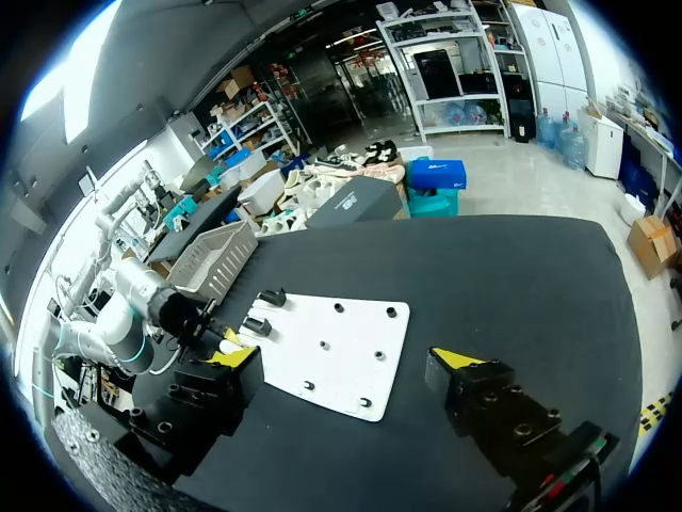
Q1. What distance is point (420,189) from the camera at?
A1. about 1.2 m

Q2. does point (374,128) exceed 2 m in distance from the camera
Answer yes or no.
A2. yes

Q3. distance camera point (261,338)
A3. about 0.4 m

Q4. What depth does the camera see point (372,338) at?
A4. about 0.3 m

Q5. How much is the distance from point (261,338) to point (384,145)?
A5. about 1.3 m

